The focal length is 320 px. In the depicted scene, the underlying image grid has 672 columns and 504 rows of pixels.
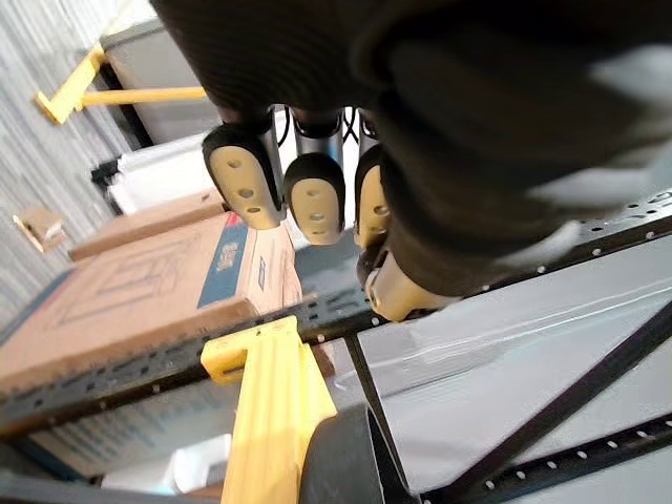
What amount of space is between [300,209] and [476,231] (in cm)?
6.8

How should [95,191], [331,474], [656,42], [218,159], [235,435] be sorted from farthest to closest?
[95,191] > [235,435] > [331,474] > [218,159] > [656,42]

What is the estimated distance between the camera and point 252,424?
22.7cm

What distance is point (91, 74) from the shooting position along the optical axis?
3.919 ft

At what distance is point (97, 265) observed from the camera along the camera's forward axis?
0.774 m

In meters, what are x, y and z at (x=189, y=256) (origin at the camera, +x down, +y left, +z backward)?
(-0.006, 0.340, -0.691)

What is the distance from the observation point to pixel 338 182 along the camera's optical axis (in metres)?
0.108

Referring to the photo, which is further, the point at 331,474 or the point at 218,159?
the point at 331,474

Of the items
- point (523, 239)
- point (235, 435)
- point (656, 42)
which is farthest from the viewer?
point (235, 435)

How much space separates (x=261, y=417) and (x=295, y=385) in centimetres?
3.2

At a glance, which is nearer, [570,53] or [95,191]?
[570,53]

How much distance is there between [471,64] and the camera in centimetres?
4.3

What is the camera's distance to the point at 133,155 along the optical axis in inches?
45.13

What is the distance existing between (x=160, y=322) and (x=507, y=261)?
0.543 metres

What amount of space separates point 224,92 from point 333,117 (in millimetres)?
35

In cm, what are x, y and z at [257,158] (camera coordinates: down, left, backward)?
(-3.1, 2.7, -9.6)

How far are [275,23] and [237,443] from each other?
242 mm

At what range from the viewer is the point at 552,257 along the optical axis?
67mm

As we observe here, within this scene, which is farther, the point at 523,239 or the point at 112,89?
the point at 112,89

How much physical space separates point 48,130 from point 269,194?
126.9 centimetres

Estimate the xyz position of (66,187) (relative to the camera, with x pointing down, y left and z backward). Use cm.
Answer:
(-22.1, 85.7, -96.9)

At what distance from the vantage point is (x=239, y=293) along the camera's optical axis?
1.694ft

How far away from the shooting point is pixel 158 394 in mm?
304
